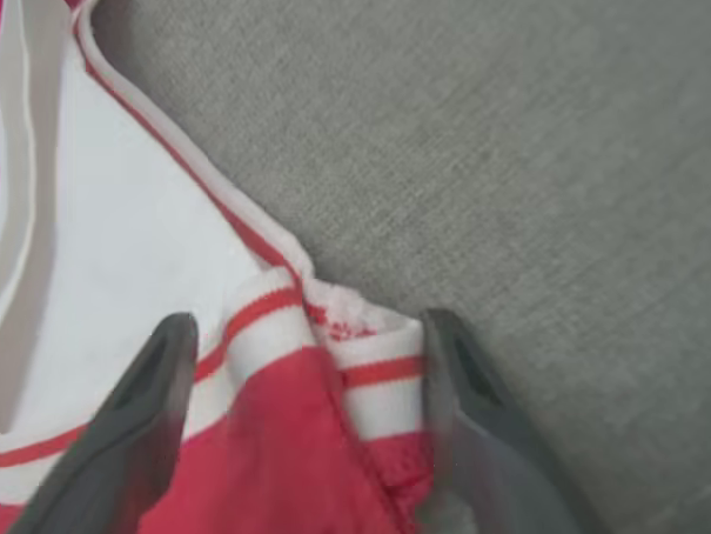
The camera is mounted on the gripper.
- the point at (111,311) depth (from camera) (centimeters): 12.9
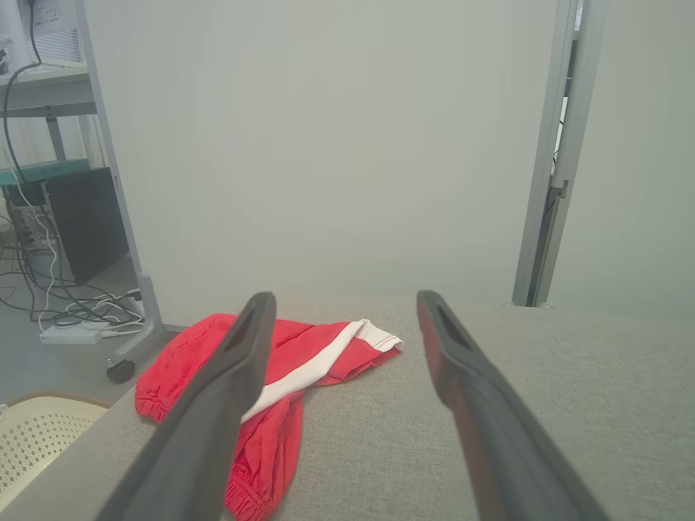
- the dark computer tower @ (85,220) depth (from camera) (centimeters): 146.3
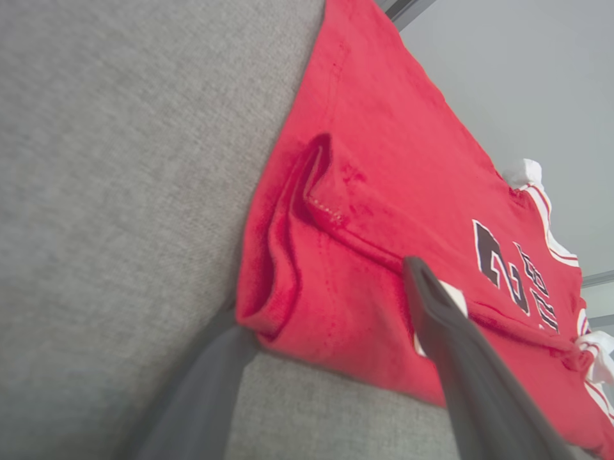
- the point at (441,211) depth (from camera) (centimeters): 17.0
